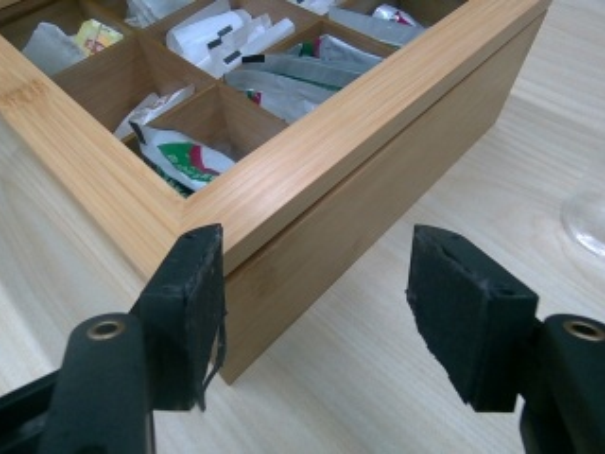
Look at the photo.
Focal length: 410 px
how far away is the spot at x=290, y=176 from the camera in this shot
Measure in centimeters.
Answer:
12.9 centimeters
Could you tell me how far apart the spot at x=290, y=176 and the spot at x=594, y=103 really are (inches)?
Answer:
10.1 inches
